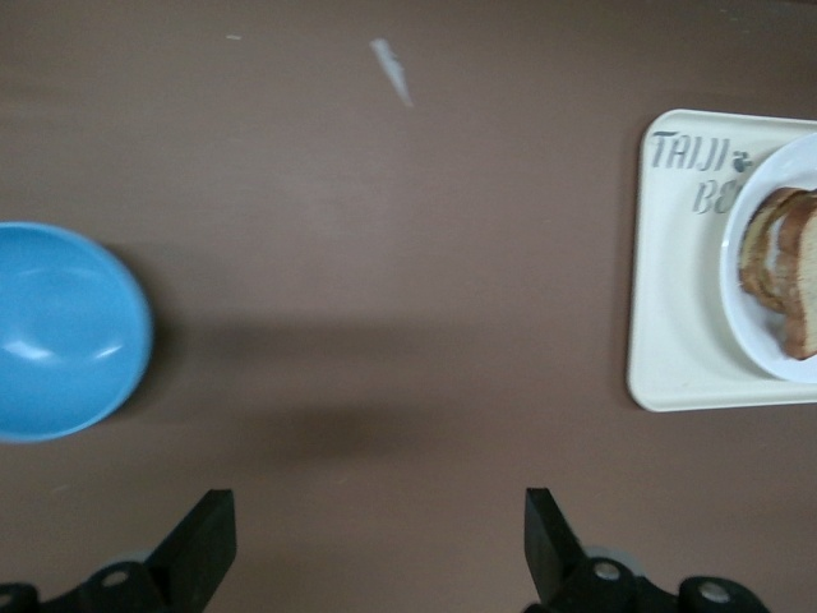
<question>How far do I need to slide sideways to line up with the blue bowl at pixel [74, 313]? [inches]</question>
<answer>8.8 in left, approximately.</answer>
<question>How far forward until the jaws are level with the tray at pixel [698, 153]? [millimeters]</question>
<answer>The tray at pixel [698, 153]: 288 mm.</answer>
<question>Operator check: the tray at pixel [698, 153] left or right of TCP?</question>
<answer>Right!</answer>
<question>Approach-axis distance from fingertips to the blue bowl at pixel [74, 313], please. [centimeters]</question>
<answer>Around 17.9 cm to go.</answer>
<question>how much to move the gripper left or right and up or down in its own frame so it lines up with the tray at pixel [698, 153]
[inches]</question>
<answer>It's 10.4 in right and 7.0 in up in the gripper's frame.</answer>
